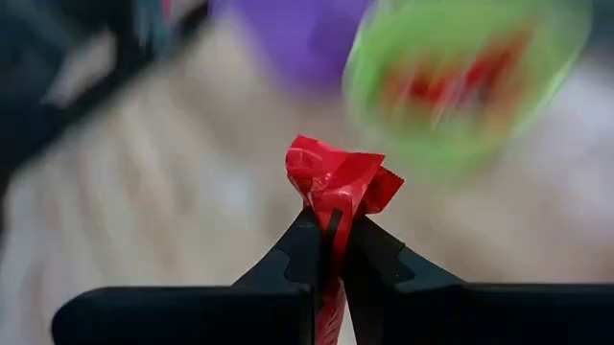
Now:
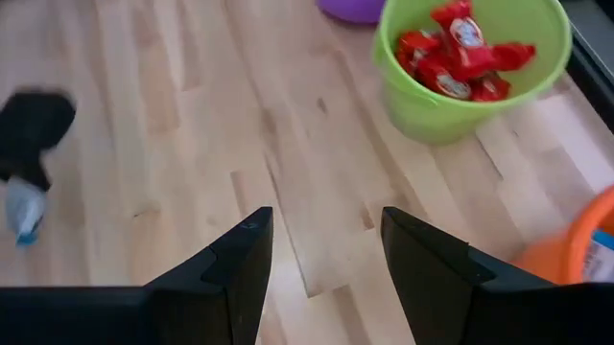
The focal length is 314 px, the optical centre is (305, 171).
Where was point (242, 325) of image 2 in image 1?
on the gripper
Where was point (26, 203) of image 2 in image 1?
out of view
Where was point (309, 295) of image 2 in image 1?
out of view
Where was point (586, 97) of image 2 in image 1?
out of view
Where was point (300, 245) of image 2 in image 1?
hidden
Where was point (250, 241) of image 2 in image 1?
on the gripper
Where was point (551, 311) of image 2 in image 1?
on the gripper
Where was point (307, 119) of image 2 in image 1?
hidden
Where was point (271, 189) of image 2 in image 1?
hidden
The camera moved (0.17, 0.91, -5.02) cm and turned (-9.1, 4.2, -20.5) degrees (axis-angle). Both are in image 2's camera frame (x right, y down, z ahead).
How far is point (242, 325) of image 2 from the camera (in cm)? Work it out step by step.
In image 1: it moves with the camera, so can't triangulate
Depth by eye ≈ 6.8 cm
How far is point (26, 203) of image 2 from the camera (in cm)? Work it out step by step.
In image 1: out of view, so can't triangulate
Depth by eye ≈ 33.4 cm
